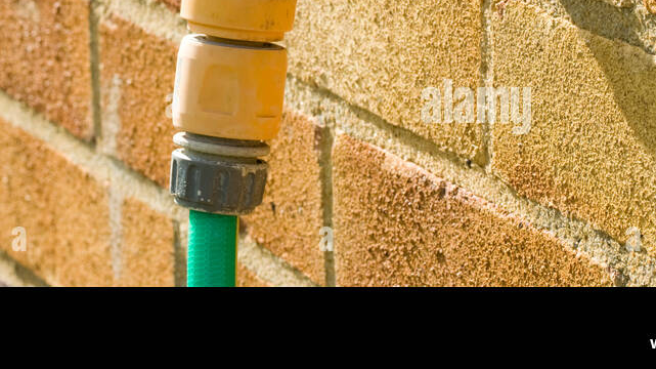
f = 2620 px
<question>how far away is the red brick at 8,25 from the camera in this shot
Reply in plain English.</question>
<answer>That's 47.5 in.</answer>
<question>how far away is the yellow plastic fitting at 228,89 from the camera in this shot
Reply in plain English.</question>
<answer>That's 35.1 in.</answer>
<question>how far away is the point at 75,175 from the camera in this shot
Reply in plain English.</question>
<answer>That's 46.5 in.</answer>
